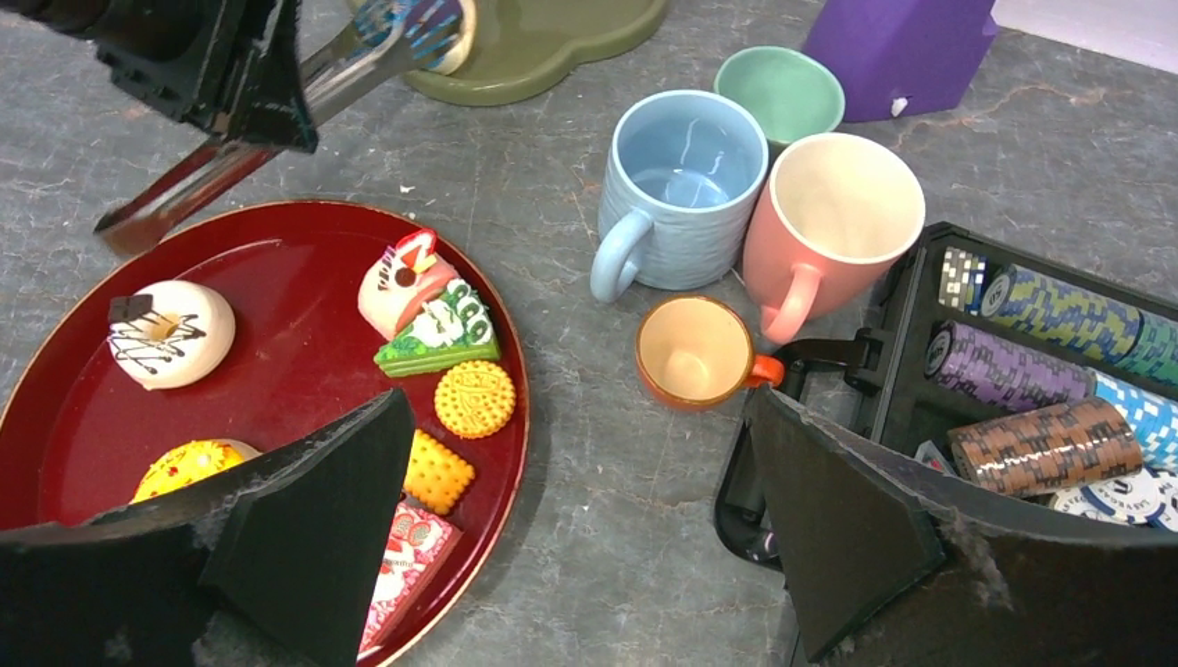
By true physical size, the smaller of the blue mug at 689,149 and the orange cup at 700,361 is the orange cup.
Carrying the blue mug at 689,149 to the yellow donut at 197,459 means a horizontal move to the left in the frame.
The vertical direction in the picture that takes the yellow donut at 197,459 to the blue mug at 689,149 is up.
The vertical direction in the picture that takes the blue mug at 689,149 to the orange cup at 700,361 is down.
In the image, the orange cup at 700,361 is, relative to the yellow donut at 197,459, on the right.
